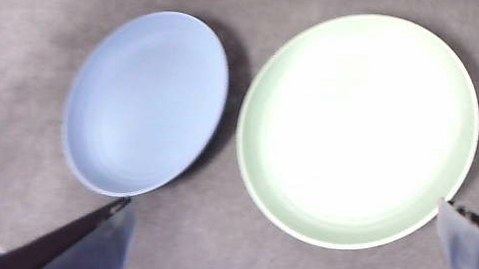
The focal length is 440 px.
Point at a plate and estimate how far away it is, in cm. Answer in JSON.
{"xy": [358, 132], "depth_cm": 38.5}
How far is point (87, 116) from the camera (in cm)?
48.4
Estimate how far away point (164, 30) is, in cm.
48.8
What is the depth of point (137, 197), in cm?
44.4
